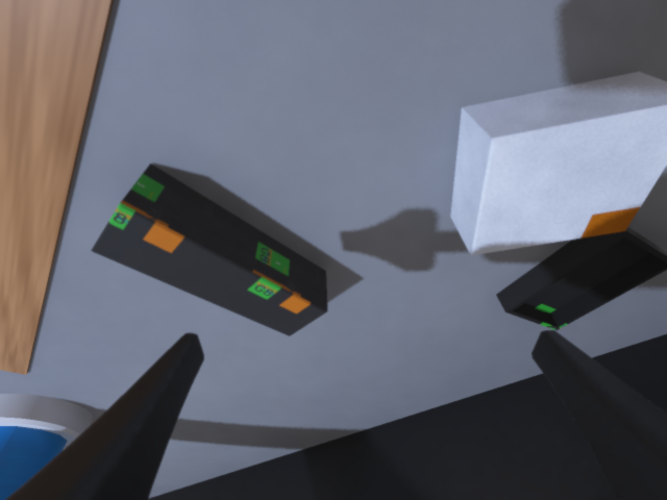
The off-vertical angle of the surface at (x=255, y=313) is 90 deg.
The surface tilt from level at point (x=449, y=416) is 90 deg.
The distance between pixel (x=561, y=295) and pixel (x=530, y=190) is 131 millimeters.
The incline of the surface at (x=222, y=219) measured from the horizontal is 90 deg.
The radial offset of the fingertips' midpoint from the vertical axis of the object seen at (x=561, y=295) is 149 millimeters.
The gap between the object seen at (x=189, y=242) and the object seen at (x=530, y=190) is 73 millimeters.
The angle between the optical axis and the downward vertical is 44 deg.
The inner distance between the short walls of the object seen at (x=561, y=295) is 68 millimeters.
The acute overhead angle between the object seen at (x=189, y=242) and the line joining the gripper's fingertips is 45 deg.
